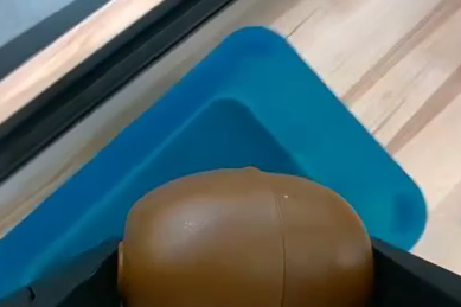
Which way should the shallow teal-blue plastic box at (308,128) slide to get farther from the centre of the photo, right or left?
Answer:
right
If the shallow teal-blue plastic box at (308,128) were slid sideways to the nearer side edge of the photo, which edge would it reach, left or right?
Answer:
right
